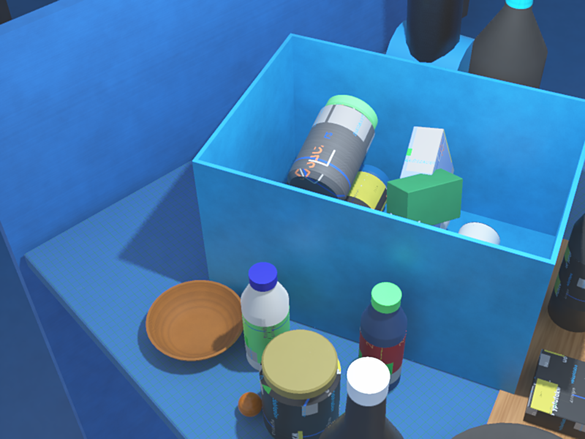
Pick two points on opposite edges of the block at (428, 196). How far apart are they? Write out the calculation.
True size ≈ 8.4 cm
Edges: (387, 195), (461, 197)
Size in pixels = √((461 - 387)² + (197 - 195)²) = 74 px
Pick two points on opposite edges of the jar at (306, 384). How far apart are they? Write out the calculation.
True size ≈ 8.0 cm
Edges: (260, 384), (340, 384)
Size in pixels = 340 - 260 = 80 px
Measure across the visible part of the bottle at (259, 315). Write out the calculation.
True size ≈ 5.1 cm
Edges: (242, 317), (288, 313)
Size in pixels = √((288 - 242)² + (317 - 313)²) = 46 px
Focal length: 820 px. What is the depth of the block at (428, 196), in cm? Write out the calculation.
Depth = focal length · true size / size in pixels = 820 · 8.4 / 74 = 93.1 cm
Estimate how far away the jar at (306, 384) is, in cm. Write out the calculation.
Depth = focal length · true size / size in pixels = 820 · 8.0 / 80 = 82.0 cm
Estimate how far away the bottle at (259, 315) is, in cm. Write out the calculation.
Depth = focal length · true size / size in pixels = 820 · 5.1 / 46 = 90.9 cm
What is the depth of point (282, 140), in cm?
110.4
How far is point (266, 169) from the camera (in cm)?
107.7
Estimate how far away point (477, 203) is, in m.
1.094
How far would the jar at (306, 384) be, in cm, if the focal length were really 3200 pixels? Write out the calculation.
Depth = focal length · true size / size in pixels = 3200 · 8.0 / 80 = 320.0 cm
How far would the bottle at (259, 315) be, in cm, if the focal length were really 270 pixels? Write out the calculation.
Depth = focal length · true size / size in pixels = 270 · 5.1 / 46 = 29.9 cm
